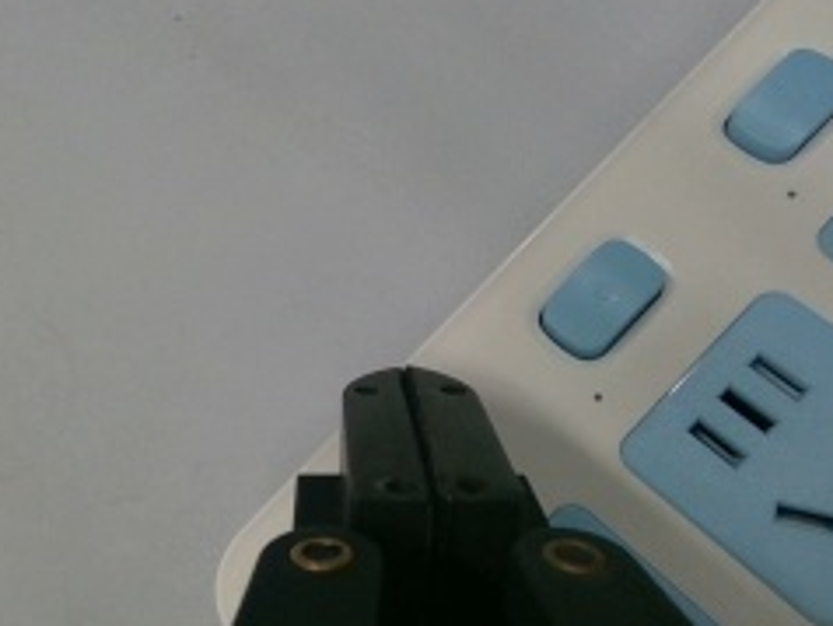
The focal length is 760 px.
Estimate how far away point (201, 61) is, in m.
0.18
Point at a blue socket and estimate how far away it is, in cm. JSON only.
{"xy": [810, 435], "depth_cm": 10.0}
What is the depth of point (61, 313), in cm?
16.4
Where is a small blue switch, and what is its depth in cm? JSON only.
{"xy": [603, 299], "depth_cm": 10.9}
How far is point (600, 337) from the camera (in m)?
0.11
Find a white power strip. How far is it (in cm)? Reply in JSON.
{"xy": [705, 306], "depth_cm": 10.8}
